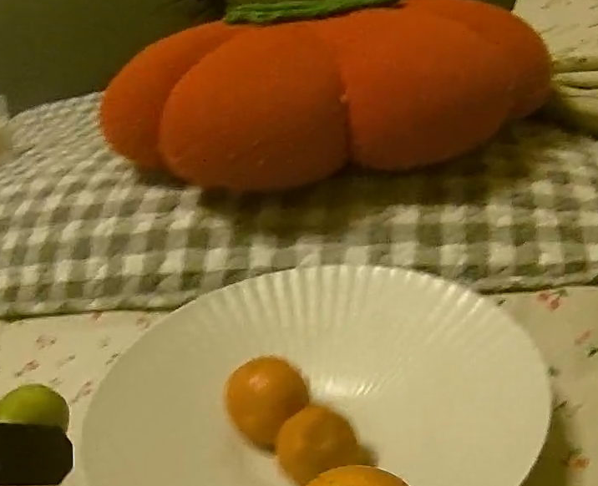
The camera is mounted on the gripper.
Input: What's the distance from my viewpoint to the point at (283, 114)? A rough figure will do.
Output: I'd estimate 38 centimetres.
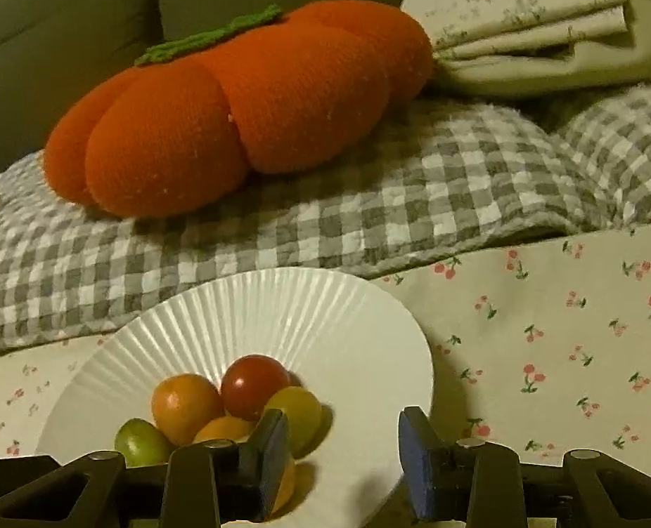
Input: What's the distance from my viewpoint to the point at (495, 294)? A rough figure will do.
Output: I'd estimate 29 centimetres.
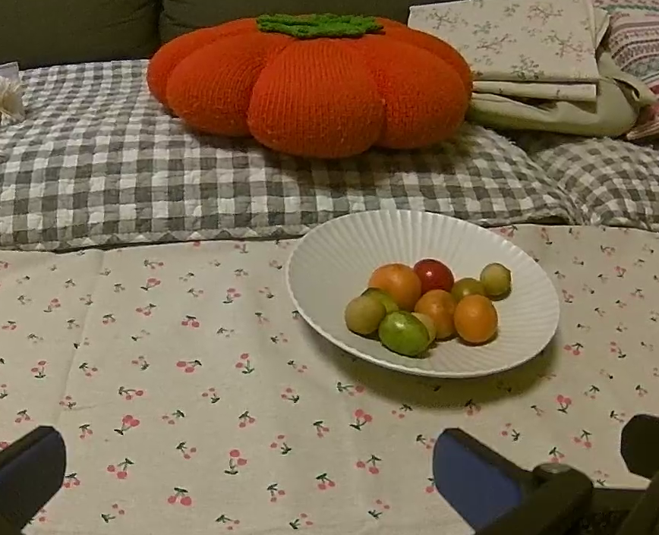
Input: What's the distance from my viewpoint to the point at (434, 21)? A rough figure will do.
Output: I'd estimate 85 centimetres.
